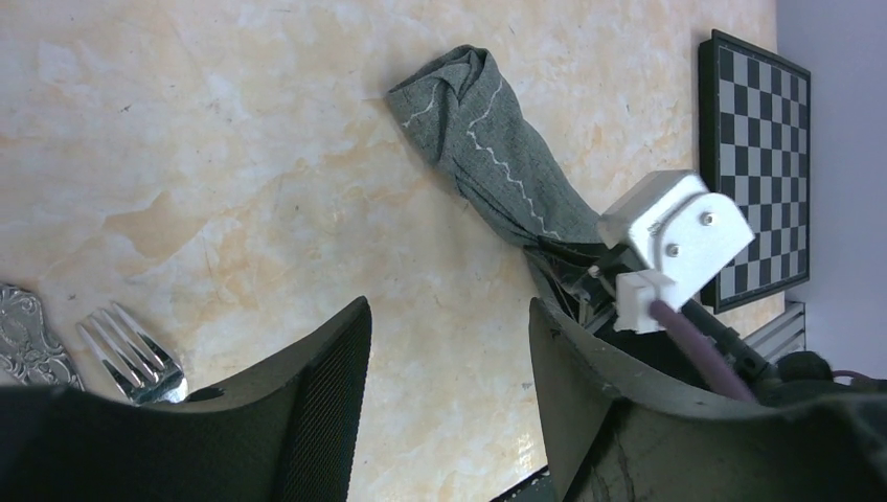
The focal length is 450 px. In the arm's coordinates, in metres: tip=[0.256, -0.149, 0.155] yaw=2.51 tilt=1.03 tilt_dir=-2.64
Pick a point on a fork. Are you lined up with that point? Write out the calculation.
Fork: at (145, 371)
Spot straight below the gripper: (312, 287)
Error right in the picture ≈ -0.081 m
Error up in the picture ≈ -0.038 m
Picture right, in the arm's axes = (cos(yaw), sin(yaw)) = (cos(2.51), sin(2.51)) = (-0.807, 0.590)
Picture up, in the arm's axes = (-sin(yaw), cos(yaw)) = (-0.590, -0.807)
Move = error right × picture right + error up × picture up = -0.081 × (-0.807, 0.590) + (-0.038) × (-0.590, -0.807) = (0.088, -0.017) m
Target = tip + move = (0.256, -0.149) + (0.088, -0.017) = (0.344, -0.166) m
Length of the move = √(0.088² + (-0.017)²) = 0.090 m
Lined up (within 0.02 m)? 0.090 ≥ 0.02, so no
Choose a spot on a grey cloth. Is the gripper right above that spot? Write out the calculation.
Grey cloth: at (454, 105)
Spot straight below the gripper: (312, 287)
Error right in the picture ≈ 0.079 m
Error up in the picture ≈ 0.114 m
Picture right, in the arm's axes = (cos(yaw), sin(yaw)) = (cos(2.51), sin(2.51)) = (-0.807, 0.590)
Picture up, in the arm's axes = (-sin(yaw), cos(yaw)) = (-0.590, -0.807)
Move = error right × picture right + error up × picture up = 0.079 × (-0.807, 0.590) + 0.114 × (-0.590, -0.807) = (-0.131, -0.045) m
Target = tip + move = (0.256, -0.149) + (-0.131, -0.045) = (0.125, -0.194) m
Length of the move = √((-0.131)² + (-0.045)²) = 0.139 m
Lined up (within 0.02 m)? 0.139 ≥ 0.02, so no
